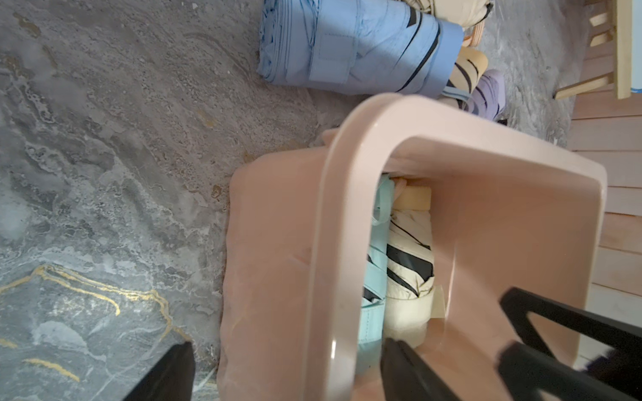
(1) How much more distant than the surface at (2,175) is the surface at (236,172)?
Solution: 7.2 centimeters
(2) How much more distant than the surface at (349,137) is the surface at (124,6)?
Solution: 6.0 centimeters
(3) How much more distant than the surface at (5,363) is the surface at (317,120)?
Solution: 10.8 centimeters
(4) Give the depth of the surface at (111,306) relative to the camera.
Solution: 16.3 centimeters
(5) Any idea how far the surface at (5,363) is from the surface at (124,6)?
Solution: 19.4 centimeters
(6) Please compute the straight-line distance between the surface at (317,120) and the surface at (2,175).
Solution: 20.2 centimeters
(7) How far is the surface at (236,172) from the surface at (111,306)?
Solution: 11.0 centimeters
